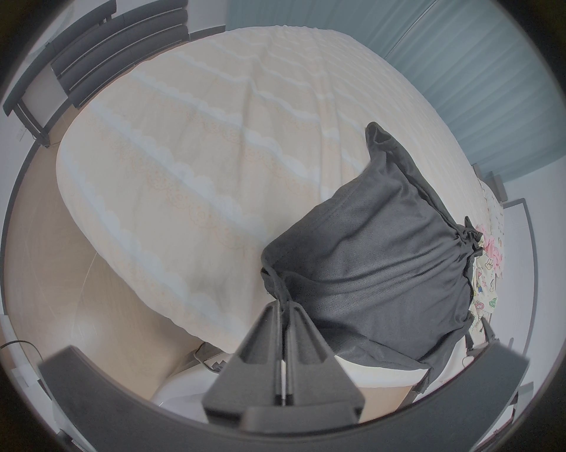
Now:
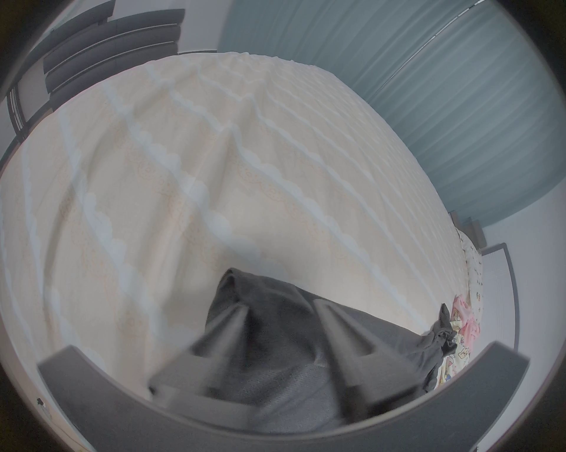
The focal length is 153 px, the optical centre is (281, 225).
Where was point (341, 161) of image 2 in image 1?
[380, 98]
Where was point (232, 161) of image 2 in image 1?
[332, 89]
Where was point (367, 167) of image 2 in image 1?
[395, 104]
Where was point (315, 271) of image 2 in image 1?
hidden
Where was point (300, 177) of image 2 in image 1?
[364, 101]
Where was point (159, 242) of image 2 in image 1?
[321, 112]
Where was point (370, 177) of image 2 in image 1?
[399, 110]
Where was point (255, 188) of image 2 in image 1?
[347, 102]
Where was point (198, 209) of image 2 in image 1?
[331, 104]
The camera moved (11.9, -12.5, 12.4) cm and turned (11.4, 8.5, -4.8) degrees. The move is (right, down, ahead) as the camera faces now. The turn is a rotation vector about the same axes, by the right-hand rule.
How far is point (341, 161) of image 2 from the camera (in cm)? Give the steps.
In image 1: (380, 98)
Lens distortion: too large to triangulate
Estimated depth: about 21.9 cm
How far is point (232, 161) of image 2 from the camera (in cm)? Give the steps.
In image 1: (332, 89)
Lens distortion: too large to triangulate
Estimated depth: about 13.4 cm
